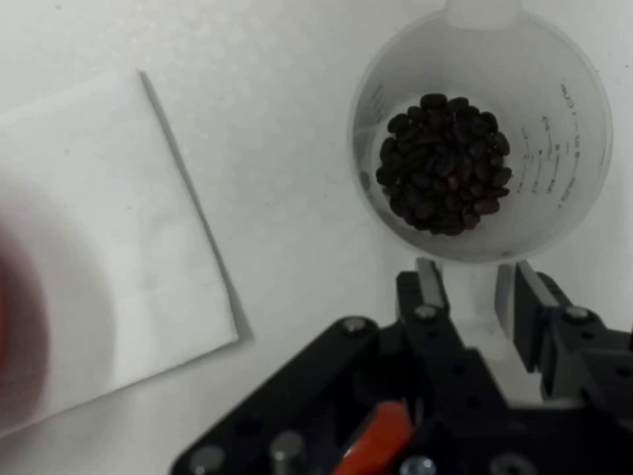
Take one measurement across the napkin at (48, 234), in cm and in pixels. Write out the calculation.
Real size ≈ 14.7 cm
Edge pixels: (3, 113), (109, 393)
Size in the image = √((109 − 3)² + (393 − 113)²) = 299 px
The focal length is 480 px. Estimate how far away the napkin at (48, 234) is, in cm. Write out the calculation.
Distance = focal length × real size ÷ size in the image = 480 × 14.7 ÷ 299 = 23.6 cm
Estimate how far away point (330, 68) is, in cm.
24.1
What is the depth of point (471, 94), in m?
0.210
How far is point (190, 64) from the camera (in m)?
0.240
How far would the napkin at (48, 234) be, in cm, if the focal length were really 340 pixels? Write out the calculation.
Distance = focal length × real size ÷ size in the image = 340 × 14.7 ÷ 299 = 16.7 cm
